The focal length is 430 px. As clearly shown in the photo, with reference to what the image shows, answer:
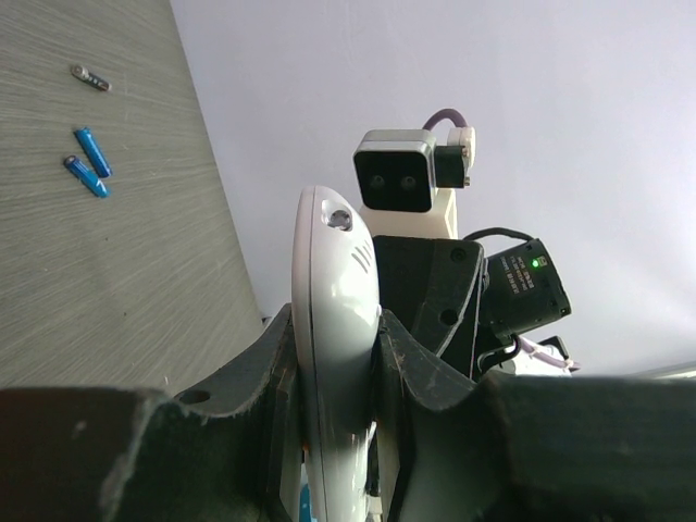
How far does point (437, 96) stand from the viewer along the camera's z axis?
0.712m

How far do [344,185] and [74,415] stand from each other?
73.1 centimetres

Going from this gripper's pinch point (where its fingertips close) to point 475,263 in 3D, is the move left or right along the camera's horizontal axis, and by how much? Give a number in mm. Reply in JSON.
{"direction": "right", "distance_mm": 64}

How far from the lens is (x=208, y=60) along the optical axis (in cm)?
69.3

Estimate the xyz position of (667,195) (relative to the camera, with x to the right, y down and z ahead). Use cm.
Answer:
(57.3, -12.3, 76.0)

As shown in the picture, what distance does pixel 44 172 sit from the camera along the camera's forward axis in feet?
0.994

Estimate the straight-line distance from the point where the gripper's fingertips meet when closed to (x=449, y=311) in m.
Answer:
0.068

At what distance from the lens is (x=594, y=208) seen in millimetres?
766

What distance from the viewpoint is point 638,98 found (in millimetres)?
717

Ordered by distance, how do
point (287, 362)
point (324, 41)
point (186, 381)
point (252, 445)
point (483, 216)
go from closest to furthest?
point (252, 445) < point (287, 362) < point (186, 381) < point (324, 41) < point (483, 216)

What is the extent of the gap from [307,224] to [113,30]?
491mm

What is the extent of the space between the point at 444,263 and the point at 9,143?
0.289 m

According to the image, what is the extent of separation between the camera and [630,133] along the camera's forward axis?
0.732m

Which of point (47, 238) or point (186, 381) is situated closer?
point (47, 238)

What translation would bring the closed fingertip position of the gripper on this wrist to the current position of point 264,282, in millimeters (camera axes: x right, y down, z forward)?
(-153, 17, 642)

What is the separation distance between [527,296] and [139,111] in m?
0.445

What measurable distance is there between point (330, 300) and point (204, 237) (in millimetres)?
537

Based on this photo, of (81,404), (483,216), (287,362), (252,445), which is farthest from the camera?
(483,216)

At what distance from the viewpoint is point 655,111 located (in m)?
0.722

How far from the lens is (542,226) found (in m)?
0.774

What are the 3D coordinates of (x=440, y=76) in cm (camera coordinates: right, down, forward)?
(15.2, -31.0, 70.4)

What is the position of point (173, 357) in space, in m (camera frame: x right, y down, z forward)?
(-0.177, 0.095, 0.429)

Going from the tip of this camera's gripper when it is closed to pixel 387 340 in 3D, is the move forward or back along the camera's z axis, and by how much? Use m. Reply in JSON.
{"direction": "back", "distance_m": 0.041}

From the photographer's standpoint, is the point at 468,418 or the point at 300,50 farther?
the point at 300,50

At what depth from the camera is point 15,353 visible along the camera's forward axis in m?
0.249

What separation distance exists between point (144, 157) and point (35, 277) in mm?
225

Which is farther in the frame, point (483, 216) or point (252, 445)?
point (483, 216)
